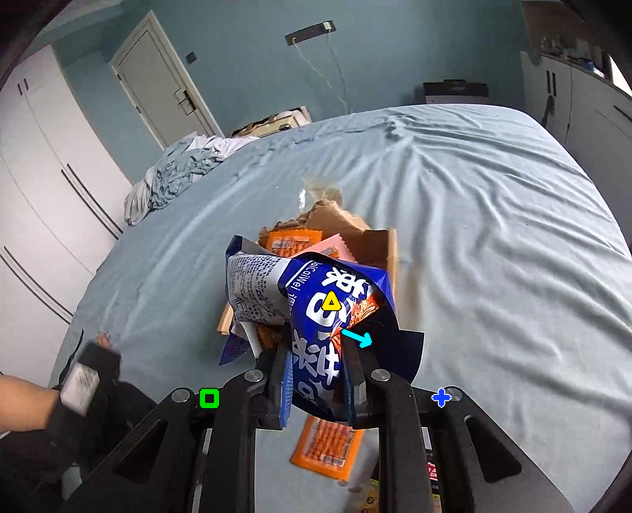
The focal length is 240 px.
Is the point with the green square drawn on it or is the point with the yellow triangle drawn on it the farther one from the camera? the point with the yellow triangle drawn on it
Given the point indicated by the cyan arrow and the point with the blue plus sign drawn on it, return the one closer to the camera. the point with the blue plus sign drawn on it
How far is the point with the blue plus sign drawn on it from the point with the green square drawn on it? roughly 7.3 cm
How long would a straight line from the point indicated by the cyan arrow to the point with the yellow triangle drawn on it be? roughly 3.6 cm
